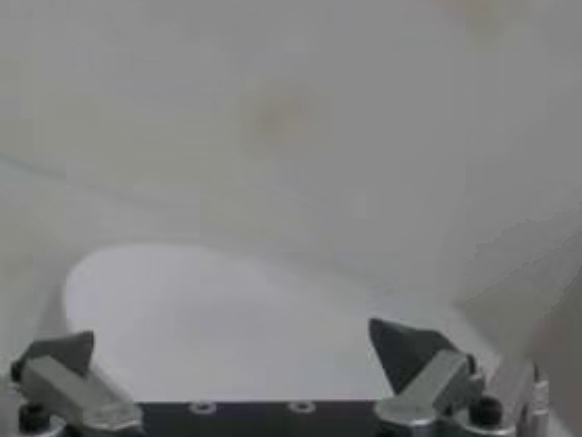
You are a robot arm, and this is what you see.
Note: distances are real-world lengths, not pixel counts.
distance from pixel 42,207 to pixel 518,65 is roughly 521 millimetres
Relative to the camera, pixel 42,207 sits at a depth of 616 millimetres.
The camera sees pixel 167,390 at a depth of 381 millimetres.
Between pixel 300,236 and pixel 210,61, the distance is 220 millimetres.
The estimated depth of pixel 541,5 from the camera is 753 millimetres.
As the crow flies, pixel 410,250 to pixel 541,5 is 299 millimetres.
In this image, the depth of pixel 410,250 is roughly 816 millimetres.
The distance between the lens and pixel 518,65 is 769 millimetres.
